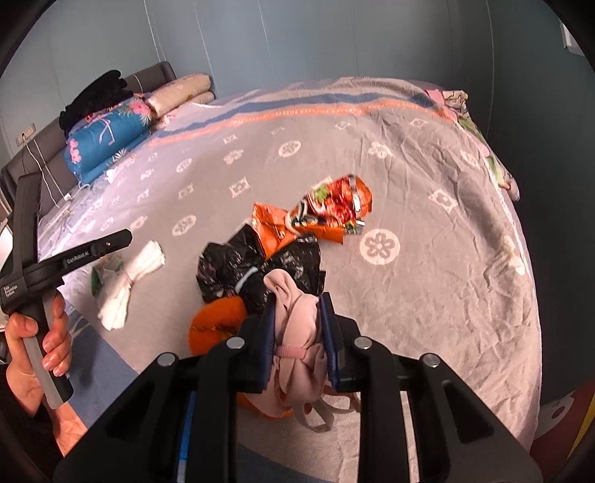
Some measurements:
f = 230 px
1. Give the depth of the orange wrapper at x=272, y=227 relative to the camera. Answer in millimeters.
226 millimeters
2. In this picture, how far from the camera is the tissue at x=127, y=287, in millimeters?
246 millimeters
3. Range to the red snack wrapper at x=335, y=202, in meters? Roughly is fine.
0.20 meters
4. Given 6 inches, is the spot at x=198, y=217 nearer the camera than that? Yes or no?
no
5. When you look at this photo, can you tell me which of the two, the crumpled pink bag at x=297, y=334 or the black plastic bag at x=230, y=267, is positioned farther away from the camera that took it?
the black plastic bag
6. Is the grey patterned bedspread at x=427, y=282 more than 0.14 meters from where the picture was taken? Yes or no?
yes
